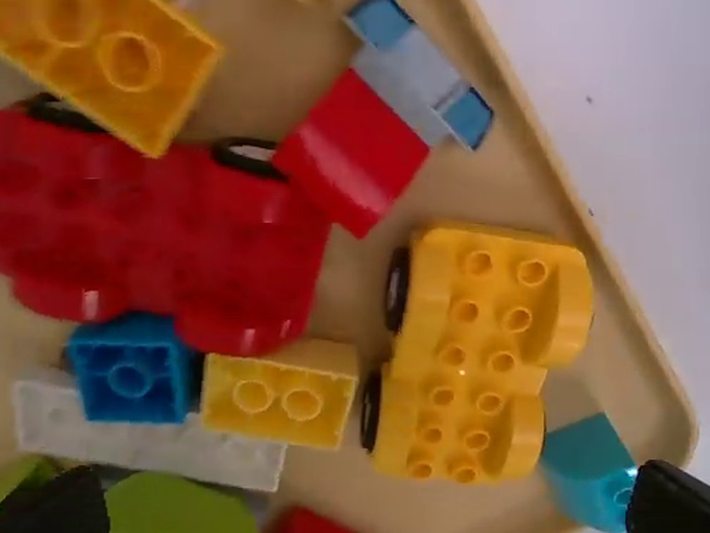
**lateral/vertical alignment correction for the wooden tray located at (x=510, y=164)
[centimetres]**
right: 4.5, up: 3.3

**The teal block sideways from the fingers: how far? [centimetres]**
right: 8.2

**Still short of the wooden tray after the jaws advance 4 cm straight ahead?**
Yes.

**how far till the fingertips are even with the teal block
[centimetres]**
8.5

